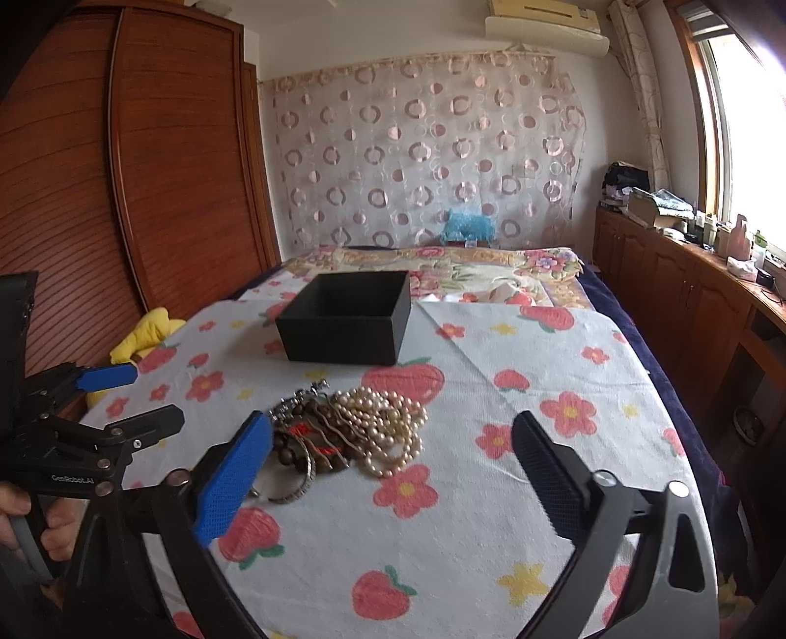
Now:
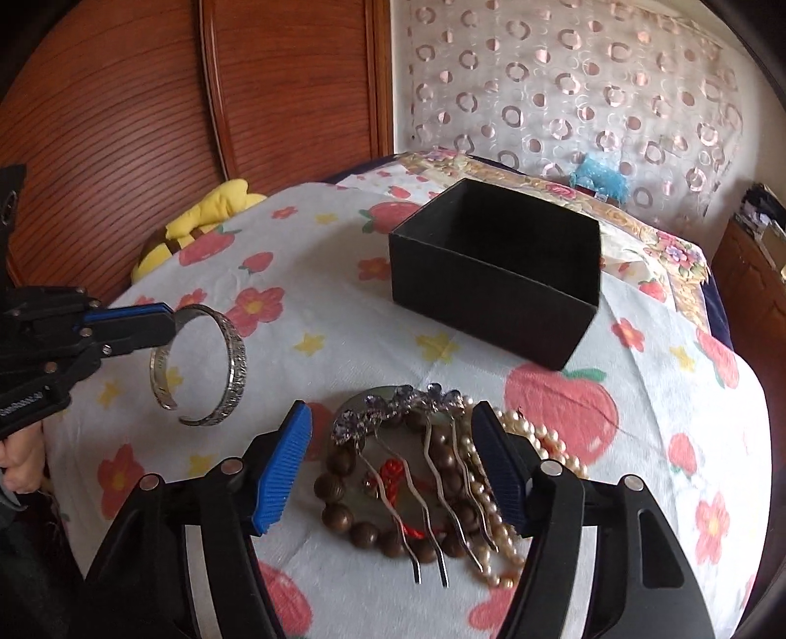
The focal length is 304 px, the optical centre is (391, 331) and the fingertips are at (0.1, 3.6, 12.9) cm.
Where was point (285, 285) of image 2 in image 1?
[221, 369]
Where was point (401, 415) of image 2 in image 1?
[301, 406]
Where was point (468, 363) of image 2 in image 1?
[338, 378]
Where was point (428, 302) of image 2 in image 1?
[307, 353]
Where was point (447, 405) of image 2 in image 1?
[323, 393]
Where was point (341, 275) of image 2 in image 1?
[255, 355]
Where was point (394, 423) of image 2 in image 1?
[299, 412]
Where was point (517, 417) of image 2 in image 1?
[366, 390]
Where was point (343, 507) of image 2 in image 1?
[285, 450]
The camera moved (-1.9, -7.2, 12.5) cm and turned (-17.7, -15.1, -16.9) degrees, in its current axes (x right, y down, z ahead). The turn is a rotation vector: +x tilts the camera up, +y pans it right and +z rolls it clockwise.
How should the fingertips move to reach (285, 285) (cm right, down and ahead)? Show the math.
Same point in image 1: (221, 369)
Lens distortion: large, but it has little effect on this depth
Corrected for the turn = (221, 369) rotated by (17.7, 15.1, 16.9) degrees = (321, 239)
Parallax in y = 239 - 285 = -46 px
Pixels from centre = 239 - 331 = -92 px
Depth = (focal length × move down - pixels from centre × move ahead) / parallax = (304 × (-7.2) - (-92) × 12.5) / (-46) = (-2188.8 - (-1150)) / (-46) = -1038.8 / (-46) = 22.6 cm
Right of the camera ≈ -8.4 cm
Down from the camera ≈ -3.6 cm
Offset = (right, down, depth) - fingertips = (-8.4, -3.6, 22.6) - (0.1, 3.6, 12.9) = (-8.5, -7.2, 9.7) cm
Between the fingers? no
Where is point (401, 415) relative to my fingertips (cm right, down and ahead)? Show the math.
Same point in image 1: (301, 406)
Lens distortion: small
Corrected for the turn = (301, 406) rotated by (17.7, 15.1, 16.9) degrees = (381, 294)
Parallax in y = 294 - 415 = -121 px
Pixels from centre = 294 - 331 = -37 px
Depth = (focal length × move down - pixels from centre × move ahead) / parallax = (304 × (-7.2) - (-37) × 12.5) / (-121) = (-2188.8 - (-462.5)) / (-121) = -1726.3 / (-121) = 14.3 cm
Right of the camera ≈ 0.4 cm
Down from the camera ≈ 4.1 cm
Offset = (right, down, depth) - fingertips = (0.4, 4.1, 14.3) - (0.1, 3.6, 12.9) = (0.3, 0.5, 1.4) cm
Between the fingers? maybe
